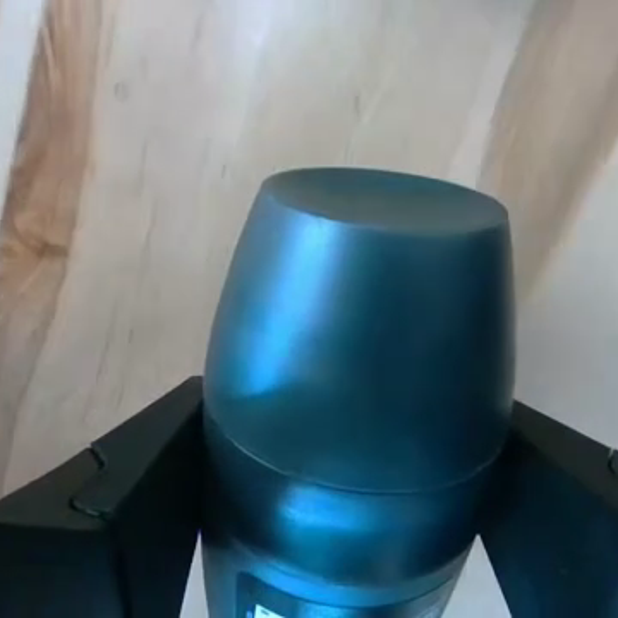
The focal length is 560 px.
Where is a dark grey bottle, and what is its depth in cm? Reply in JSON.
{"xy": [359, 309], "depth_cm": 6.4}
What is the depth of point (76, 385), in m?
0.123
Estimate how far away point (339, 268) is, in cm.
6.4
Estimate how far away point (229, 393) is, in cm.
7.5
